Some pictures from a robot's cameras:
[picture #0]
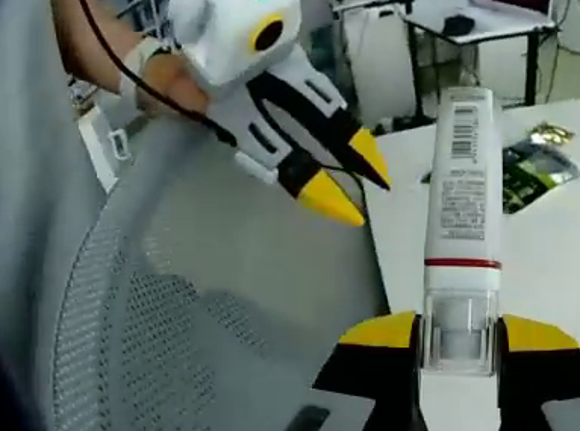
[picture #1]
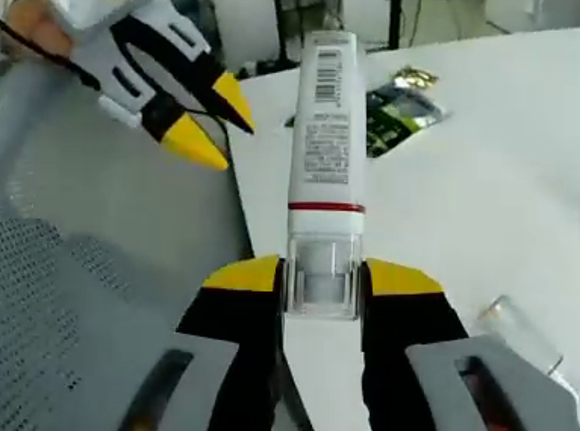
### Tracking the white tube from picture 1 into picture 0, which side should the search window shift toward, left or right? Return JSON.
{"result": "right"}

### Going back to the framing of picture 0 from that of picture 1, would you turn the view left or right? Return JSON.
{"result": "left"}

